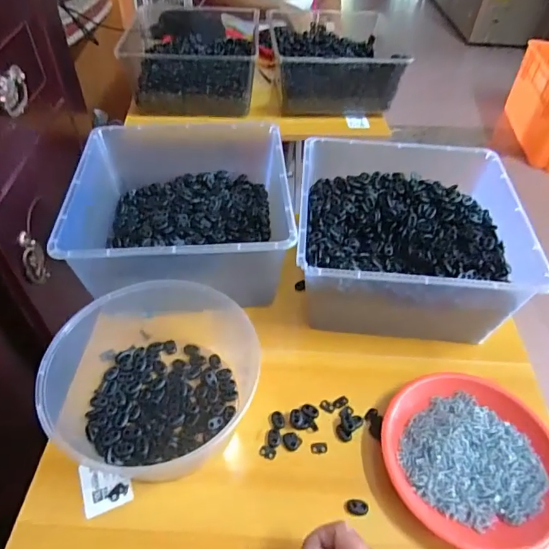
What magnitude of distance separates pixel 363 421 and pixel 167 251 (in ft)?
1.02

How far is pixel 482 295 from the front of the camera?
0.53m

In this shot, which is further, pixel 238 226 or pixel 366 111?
pixel 366 111

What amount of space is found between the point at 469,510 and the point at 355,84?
870 millimetres

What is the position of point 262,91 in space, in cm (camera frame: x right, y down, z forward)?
(-3.0, -47.7, 116.0)

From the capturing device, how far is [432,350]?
0.64 metres

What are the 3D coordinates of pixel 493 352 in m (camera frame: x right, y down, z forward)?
(0.302, 0.108, 0.614)

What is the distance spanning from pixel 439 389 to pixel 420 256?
18.2 cm

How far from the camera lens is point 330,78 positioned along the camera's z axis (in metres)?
1.03

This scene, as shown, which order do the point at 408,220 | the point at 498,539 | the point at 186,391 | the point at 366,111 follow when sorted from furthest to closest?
the point at 366,111 → the point at 408,220 → the point at 186,391 → the point at 498,539

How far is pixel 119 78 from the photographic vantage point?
163.0 cm

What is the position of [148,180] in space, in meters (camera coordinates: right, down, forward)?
(-0.220, -0.164, 0.778)

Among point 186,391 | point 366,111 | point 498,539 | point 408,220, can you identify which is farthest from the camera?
point 366,111

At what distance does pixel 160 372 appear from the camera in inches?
22.35

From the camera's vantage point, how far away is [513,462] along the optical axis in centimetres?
48.9

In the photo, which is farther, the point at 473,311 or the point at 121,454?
the point at 473,311

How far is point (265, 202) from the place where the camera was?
75.4cm

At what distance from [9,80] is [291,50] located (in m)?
0.78

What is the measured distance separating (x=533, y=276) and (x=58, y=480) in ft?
1.93

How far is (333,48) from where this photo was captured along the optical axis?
1163mm

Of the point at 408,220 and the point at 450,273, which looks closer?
the point at 450,273

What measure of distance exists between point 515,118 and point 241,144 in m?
1.84

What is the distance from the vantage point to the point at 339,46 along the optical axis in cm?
116.0
